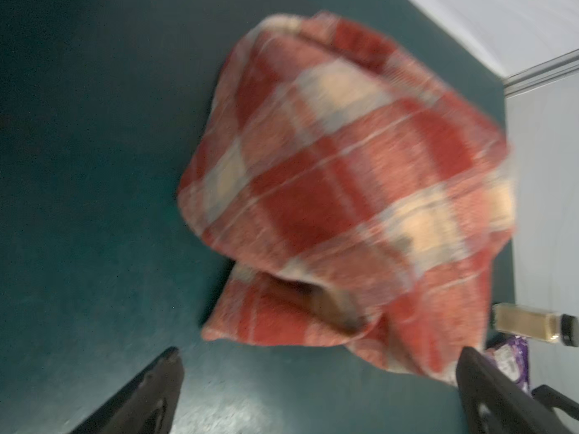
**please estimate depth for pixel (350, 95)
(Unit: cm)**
~14.4 centimetres.

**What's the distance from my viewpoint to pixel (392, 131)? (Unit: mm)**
~137 millimetres.

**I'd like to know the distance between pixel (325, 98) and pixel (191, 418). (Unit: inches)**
~8.9 inches.

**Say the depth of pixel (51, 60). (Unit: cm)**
~19.6 centimetres.

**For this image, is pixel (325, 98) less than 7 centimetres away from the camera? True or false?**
False.

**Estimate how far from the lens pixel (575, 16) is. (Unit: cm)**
~38.5 centimetres.

